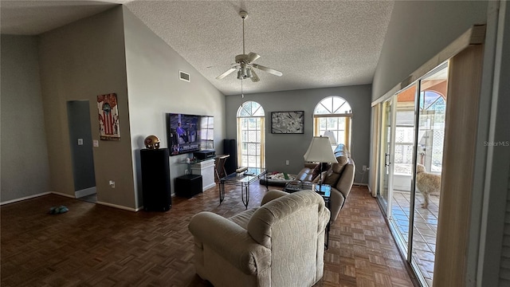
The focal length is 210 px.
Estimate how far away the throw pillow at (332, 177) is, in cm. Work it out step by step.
Edges: (323, 177), (339, 177)
True span ≈ 22.6 cm
Apparent span = 339 - 323 = 16 px
Distance from the camera = focal length * true span / apparent span = 210 * 22.6 / 16 = 296.6 cm
